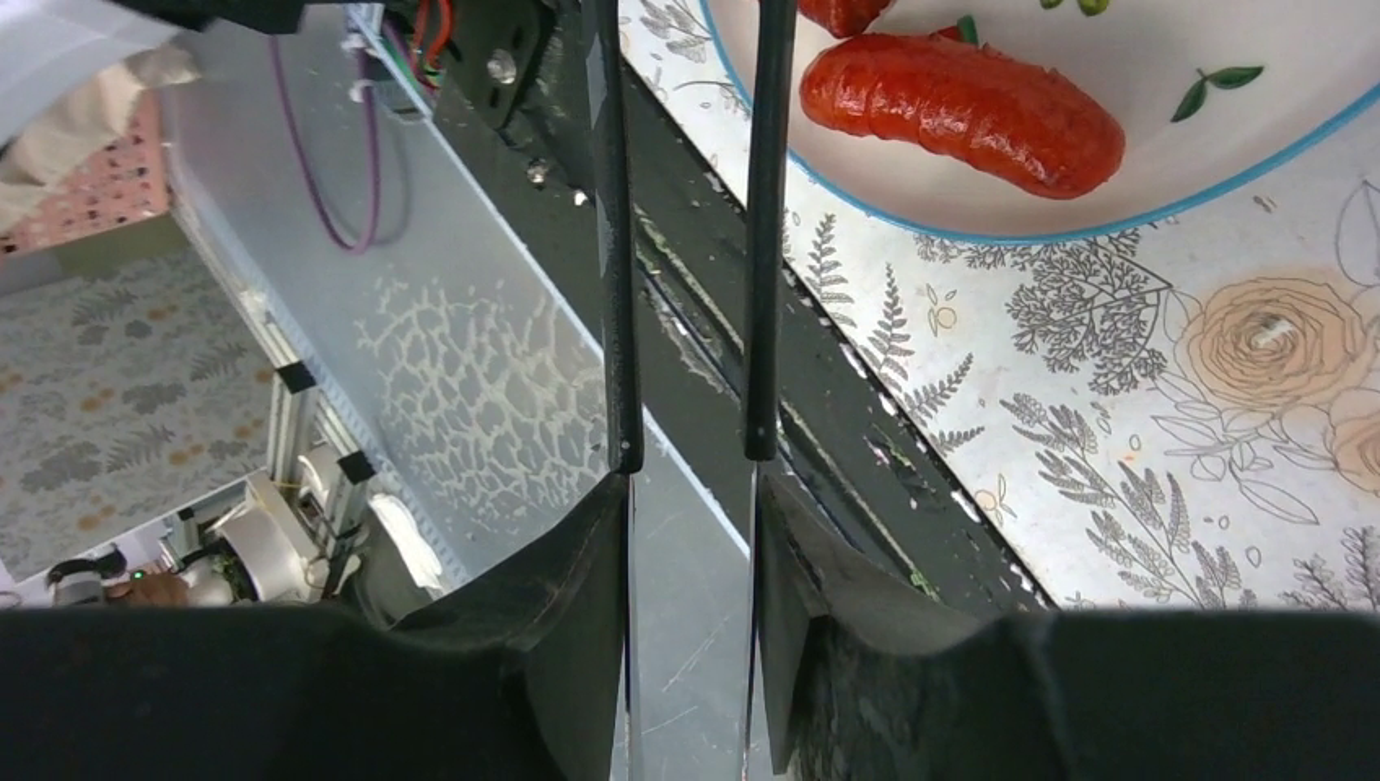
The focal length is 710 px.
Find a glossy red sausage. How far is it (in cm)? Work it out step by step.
Position in the image: (926, 90)
Opposite edges: (817, 58), (1121, 155)
Span in the image = sqrt((1121 - 817)^2 + (155 - 58)^2) = 319 px
True span ≈ 8.8 cm
Depth = focal length * true span / span in the image = 710 * 8.8 / 319 = 19.6 cm
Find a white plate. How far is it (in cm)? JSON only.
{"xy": [1133, 52], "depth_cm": 17.9}
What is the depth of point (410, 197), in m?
0.43
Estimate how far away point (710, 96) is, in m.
0.27
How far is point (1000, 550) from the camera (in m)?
0.27
